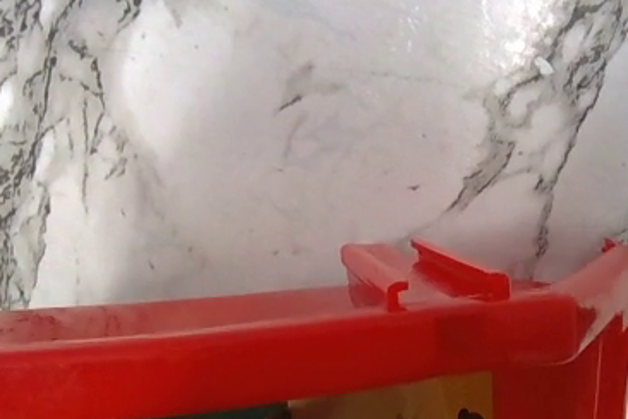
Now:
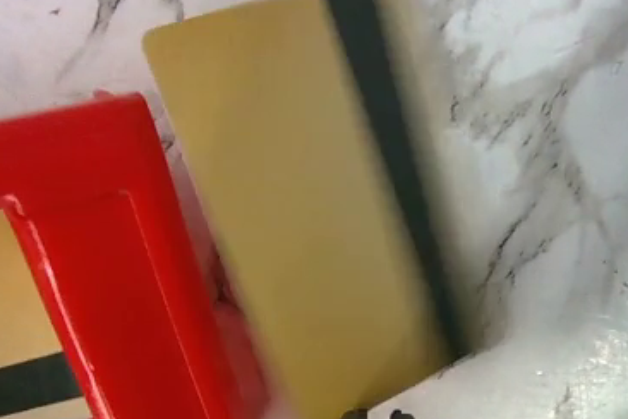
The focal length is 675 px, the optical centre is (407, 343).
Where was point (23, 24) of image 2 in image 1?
[374, 195]
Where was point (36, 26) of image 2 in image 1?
[388, 198]
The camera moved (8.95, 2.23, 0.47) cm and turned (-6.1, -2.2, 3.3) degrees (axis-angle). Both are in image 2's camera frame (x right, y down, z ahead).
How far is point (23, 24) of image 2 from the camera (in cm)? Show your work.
Same point in image 1: (374, 195)
Lens distortion: small
With the camera's turn undone = (374, 195) rotated by (6.1, 2.2, -3.3) degrees = (389, 119)
Disparity in x = 389 − 23 = 366 px
Pixels from centre = 389 − 407 = -18 px
Depth = (focal length × move right − pixels from centre × move ahead) ÷ disparity = (675 × 8.95 − (-18) × 0.47) ÷ 366 = (6041.25 − (-8.46)) ÷ 366 = 6049.71 ÷ 366 = 16.5 cm
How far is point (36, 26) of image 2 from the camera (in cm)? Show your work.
Same point in image 1: (388, 198)
Lens distortion: small
With the camera's turn undone = (388, 198) rotated by (6.1, 2.2, -3.3) degrees = (403, 122)
Disparity in x = 403 − 36 = 367 px
Pixels from centre = 403 − 407 = -4 px
Depth = (focal length × move right − pixels from centre × move ahead) ÷ disparity = (675 × 8.95 − (-4) × 0.47) ÷ 367 = (6041.25 − (-1.88)) ÷ 367 = 6043.13 ÷ 367 = 16.5 cm
